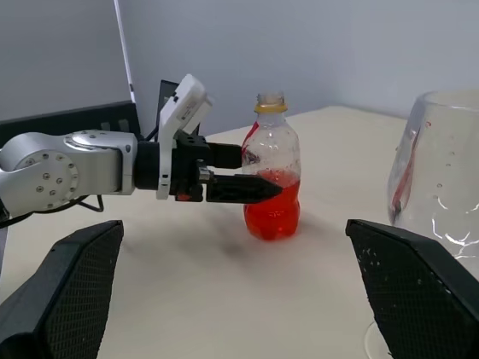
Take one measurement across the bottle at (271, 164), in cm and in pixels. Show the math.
True span ≈ 15.0 cm
Edge pixels: (271, 93), (271, 240)
Apparent span = 240 − 93 = 147 px
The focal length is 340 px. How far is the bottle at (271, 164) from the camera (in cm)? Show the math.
Depth = focal length × true span / apparent span = 340 × 15.0 / 147 = 34.7 cm
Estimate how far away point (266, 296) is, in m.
0.30
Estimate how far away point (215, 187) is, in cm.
31.1
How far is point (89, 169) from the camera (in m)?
0.30
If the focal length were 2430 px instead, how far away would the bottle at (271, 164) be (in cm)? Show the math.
Depth = focal length × true span / apparent span = 2430 × 15.0 / 147 = 248.0 cm
